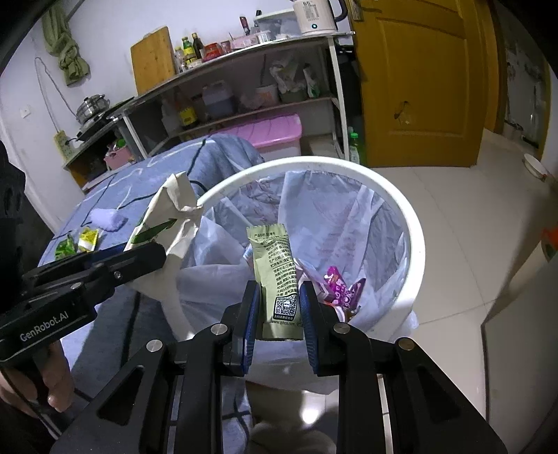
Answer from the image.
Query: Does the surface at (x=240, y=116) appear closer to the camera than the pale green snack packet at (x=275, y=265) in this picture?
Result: No.
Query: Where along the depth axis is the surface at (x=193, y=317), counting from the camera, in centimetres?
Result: 16.1 cm.
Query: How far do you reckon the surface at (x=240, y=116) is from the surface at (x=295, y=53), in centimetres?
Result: 45.1 cm.
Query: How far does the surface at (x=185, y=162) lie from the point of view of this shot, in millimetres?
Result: 353 mm.
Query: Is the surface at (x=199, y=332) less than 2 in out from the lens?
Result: No.
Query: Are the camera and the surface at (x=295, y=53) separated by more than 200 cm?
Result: No.
